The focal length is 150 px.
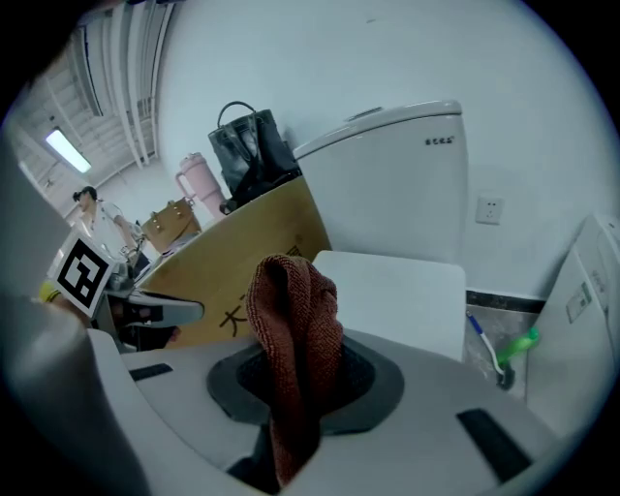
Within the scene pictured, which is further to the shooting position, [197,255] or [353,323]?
[197,255]

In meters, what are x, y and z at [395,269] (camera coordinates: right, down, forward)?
(0.175, 0.039, 0.277)

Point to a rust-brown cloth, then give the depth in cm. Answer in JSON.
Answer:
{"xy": [295, 340], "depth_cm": 7.6}

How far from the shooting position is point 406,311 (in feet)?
0.697

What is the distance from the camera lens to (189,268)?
0.265m

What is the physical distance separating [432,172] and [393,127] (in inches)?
3.91

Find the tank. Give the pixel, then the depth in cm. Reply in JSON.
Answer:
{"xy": [397, 185], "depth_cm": 23.7}

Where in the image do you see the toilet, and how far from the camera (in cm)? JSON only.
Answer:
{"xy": [392, 295], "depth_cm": 24.4}

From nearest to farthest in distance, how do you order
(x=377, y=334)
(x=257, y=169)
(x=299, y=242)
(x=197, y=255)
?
(x=377, y=334) → (x=197, y=255) → (x=257, y=169) → (x=299, y=242)

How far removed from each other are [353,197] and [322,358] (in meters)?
0.314

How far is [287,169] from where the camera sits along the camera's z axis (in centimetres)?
45.2

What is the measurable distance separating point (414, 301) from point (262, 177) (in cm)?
50.2

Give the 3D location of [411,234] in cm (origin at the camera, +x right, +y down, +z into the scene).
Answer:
(21.5, -3.4, 27.8)

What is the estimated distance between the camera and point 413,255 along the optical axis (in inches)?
11.90

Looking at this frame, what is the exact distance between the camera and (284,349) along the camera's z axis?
0.065 m

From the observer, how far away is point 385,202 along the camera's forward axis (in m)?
0.274

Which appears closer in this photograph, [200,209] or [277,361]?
[277,361]

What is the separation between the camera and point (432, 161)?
0.176 metres

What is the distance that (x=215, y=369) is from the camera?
0.145 feet

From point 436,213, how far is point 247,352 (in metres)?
0.335

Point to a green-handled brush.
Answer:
(513, 344)
